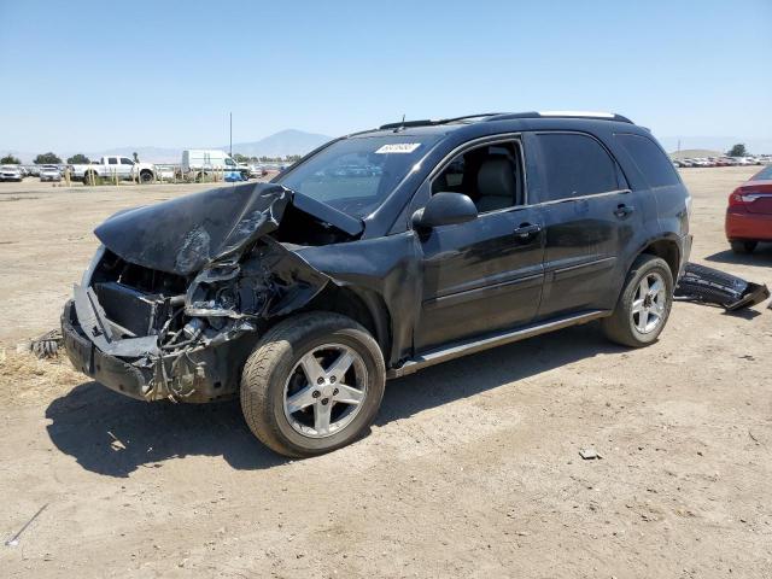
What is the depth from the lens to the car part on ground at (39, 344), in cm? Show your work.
Edge pixels: (16, 352), (61, 332)
Physical span across the view ~ 39.7 cm
Span in the image = sqrt((61 - 16)**2 + (352 - 332)**2) = 49 px
Focal length ~ 640 px
Depth = focal length * physical span / span in the image = 640 * 39.7 / 49 = 518.5 cm
